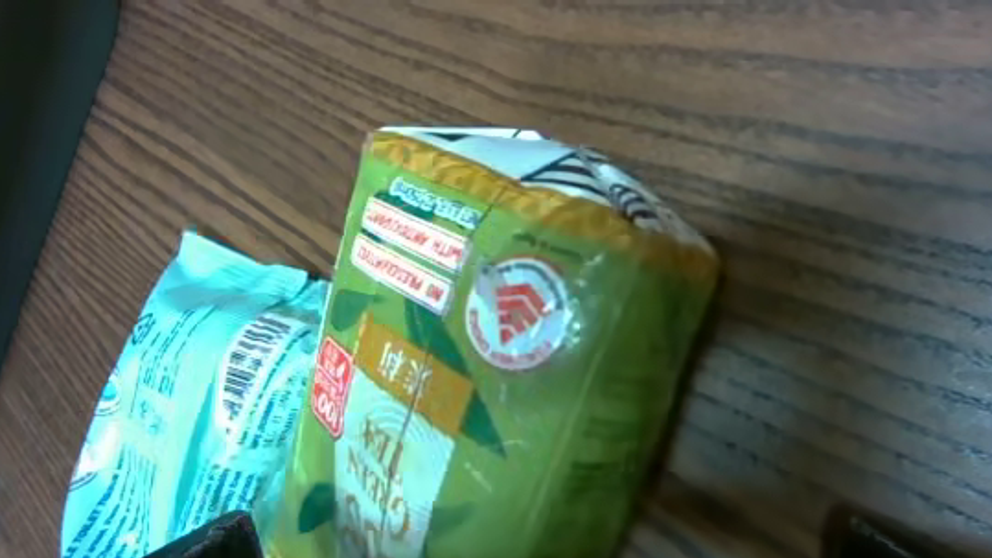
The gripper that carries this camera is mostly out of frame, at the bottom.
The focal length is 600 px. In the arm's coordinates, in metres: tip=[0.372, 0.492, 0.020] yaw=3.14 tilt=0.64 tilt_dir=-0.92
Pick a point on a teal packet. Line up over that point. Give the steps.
Teal packet: at (192, 426)
Spot straight below the gripper: (543, 548)
Offset right in the picture ≈ -0.084 m
Offset up in the picture ≈ 0.015 m
Picture right, in the arm's axes = (cos(yaw), sin(yaw)) = (cos(3.14), sin(3.14)) = (-1.000, 0.002)
Picture up, in the arm's axes = (-sin(yaw), cos(yaw)) = (-0.002, -1.000)
Move = offset right · picture right + offset up · picture up = -0.084 · (-1.000, 0.002) + 0.015 · (-0.002, -1.000) = (0.084, -0.015) m
Goal = tip + move = (0.372, 0.492) + (0.084, -0.015) = (0.456, 0.477) m
Length of the move = √(0.084² + (-0.015)²) = 0.085 m
Lined up before moving (within 0.02 m)? 0.085 ≥ 0.02, so no
